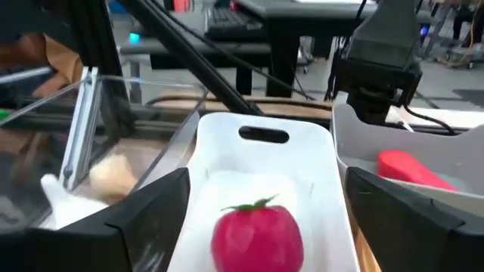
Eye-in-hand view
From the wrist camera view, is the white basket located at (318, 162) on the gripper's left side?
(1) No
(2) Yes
1
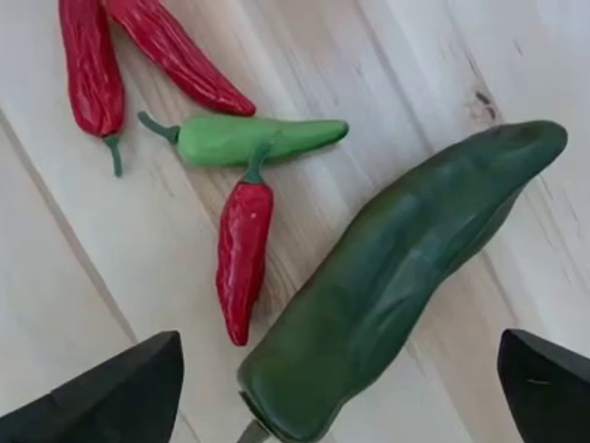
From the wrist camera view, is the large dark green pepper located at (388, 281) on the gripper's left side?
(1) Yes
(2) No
2
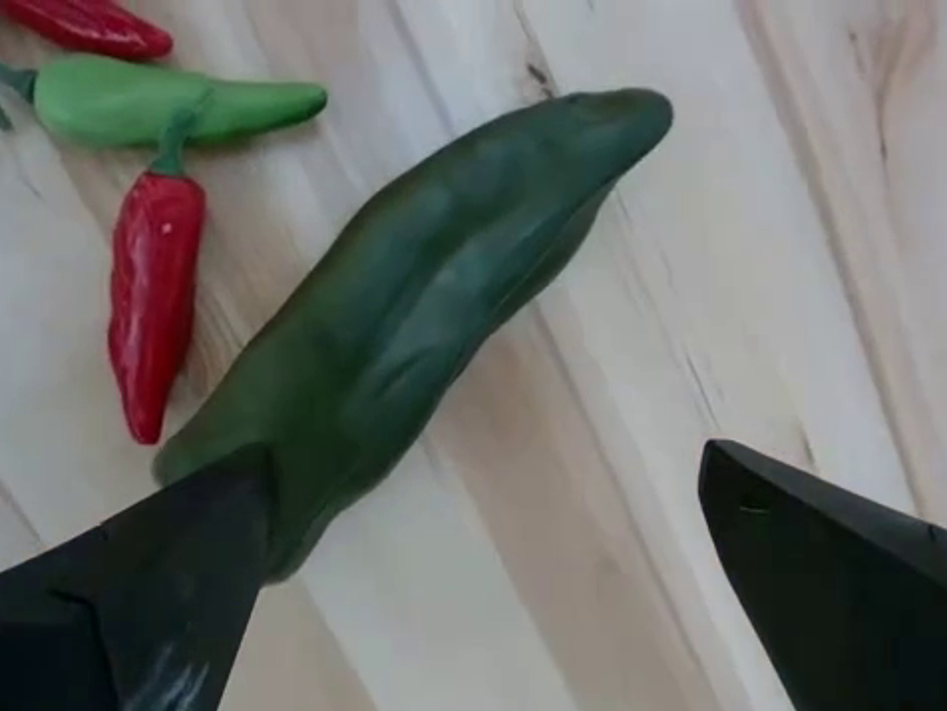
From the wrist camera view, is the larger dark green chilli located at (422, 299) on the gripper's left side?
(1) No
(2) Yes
2
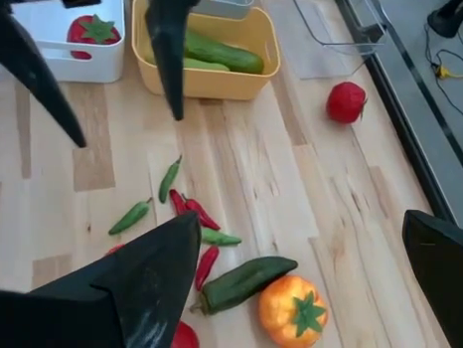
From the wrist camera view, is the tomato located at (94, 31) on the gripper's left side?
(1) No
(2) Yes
2
